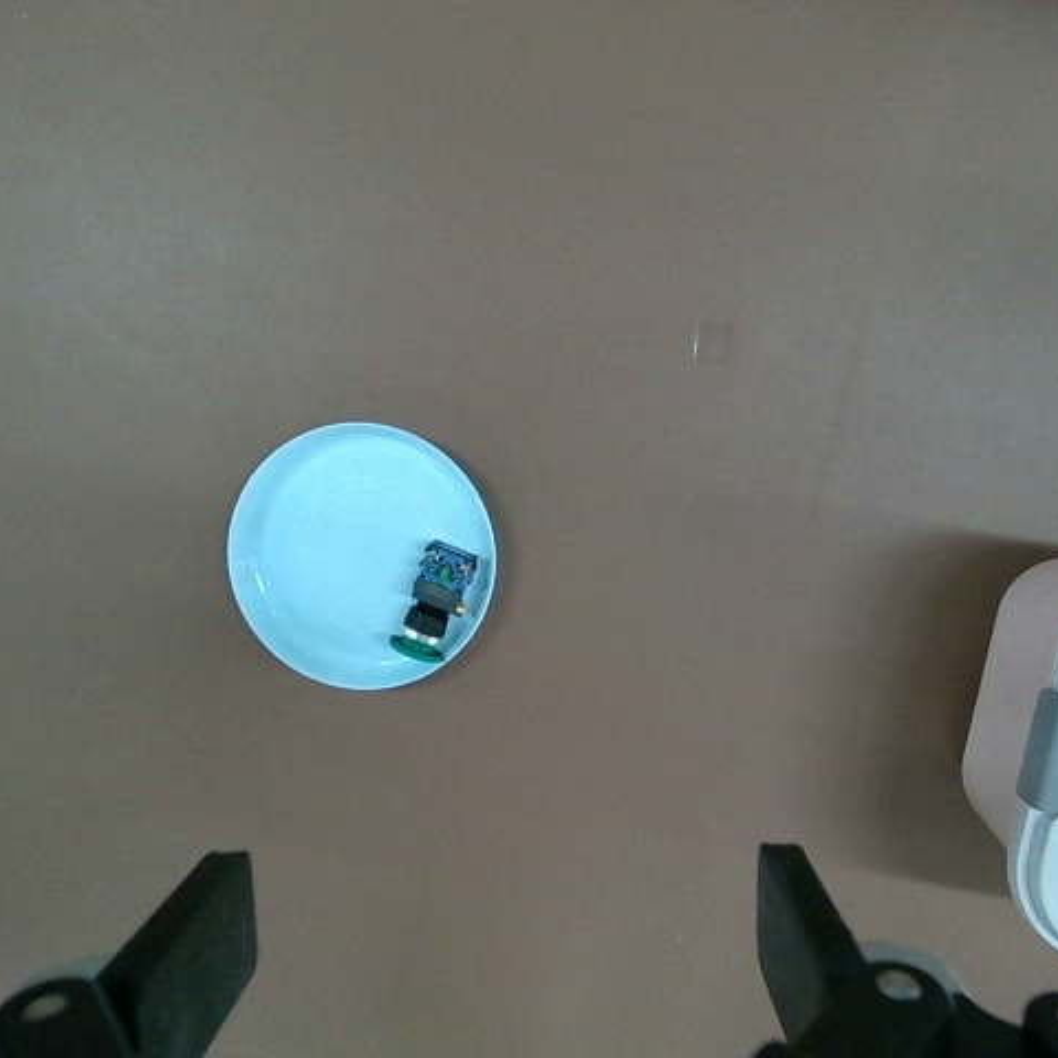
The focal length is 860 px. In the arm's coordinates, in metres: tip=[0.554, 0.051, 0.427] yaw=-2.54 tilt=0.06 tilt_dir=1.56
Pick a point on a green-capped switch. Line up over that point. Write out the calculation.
Green-capped switch: at (437, 602)
Spot straight below the gripper: (571, 543)
Gap right in the image ≈ -0.090 m
Gap up in the image ≈ -0.035 m
Image right, in the arm's axes = (cos(yaw), sin(yaw)) = (cos(-2.54), sin(-2.54)) = (-0.824, -0.566)
Image up, in the arm's axes = (-sin(yaw), cos(yaw)) = (0.566, -0.824)
Move = gap right × image right + gap up × image up = -0.090 × (-0.824, -0.566) + (-0.035) × (0.566, -0.824) = (0.054, 0.080) m
Target = tip + move = (0.554, 0.051) + (0.054, 0.080) = (0.608, 0.131) m
Length of the move = √(0.054² + 0.080²) = 0.097 m
Already lined up (within 0.02 m)? 0.097 ≥ 0.02, so no
